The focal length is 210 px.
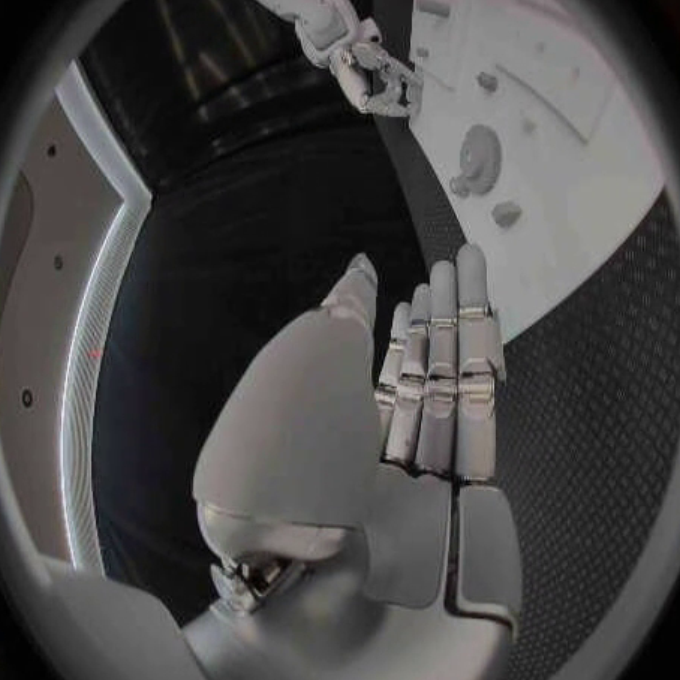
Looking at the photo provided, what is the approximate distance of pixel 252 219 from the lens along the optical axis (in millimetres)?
928

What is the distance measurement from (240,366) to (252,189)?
86.5 centimetres

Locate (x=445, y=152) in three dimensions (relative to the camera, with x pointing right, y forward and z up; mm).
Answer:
(145, 215, 209)

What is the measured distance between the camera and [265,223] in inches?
35.42

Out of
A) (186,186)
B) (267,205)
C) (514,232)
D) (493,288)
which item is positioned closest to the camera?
(514,232)

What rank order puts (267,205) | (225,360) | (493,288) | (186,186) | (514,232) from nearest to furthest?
(514,232) < (493,288) < (225,360) < (267,205) < (186,186)

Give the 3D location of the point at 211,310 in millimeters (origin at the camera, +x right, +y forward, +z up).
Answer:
(-546, 773, 100)

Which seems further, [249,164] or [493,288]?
[249,164]

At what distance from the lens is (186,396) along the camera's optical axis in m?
0.66

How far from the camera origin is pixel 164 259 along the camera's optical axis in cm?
95.7

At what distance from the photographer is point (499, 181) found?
0.14m

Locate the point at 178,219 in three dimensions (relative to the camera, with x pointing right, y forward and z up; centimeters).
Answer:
(-111.8, 107.1, 67.0)

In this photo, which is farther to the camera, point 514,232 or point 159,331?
point 159,331

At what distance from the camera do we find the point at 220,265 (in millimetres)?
853

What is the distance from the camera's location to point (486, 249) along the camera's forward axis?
18.8 centimetres

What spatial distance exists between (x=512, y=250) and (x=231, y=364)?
2.574ft

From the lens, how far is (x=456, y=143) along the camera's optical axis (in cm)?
18.7

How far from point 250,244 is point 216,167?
961mm

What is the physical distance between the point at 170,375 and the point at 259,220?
2.341 feet

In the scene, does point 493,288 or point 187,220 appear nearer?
point 493,288

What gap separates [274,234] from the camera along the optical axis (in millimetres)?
865

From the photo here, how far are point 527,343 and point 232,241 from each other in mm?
1106

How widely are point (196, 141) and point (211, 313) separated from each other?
1.31 meters
